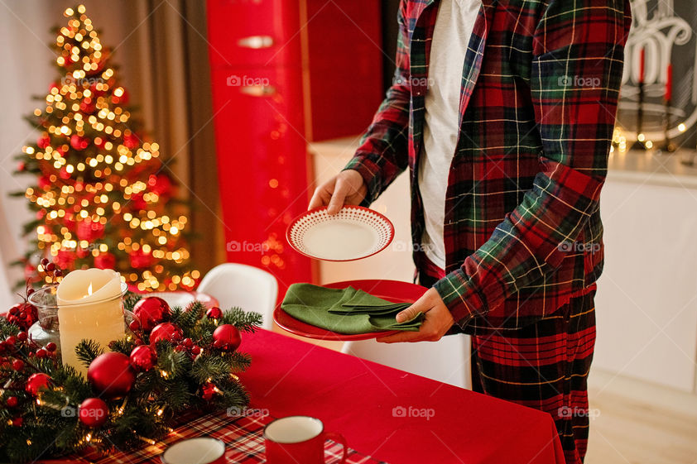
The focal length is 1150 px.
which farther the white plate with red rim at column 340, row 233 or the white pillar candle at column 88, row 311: the white plate with red rim
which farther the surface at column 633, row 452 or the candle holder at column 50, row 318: the surface at column 633, row 452
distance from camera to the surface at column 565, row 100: 1.8 m
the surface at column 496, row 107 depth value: 2.0 m
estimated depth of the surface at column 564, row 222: 1.9 m
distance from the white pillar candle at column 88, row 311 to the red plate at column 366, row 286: 0.5 m
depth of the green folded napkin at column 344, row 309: 1.8 m
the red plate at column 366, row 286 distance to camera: 2.0 m
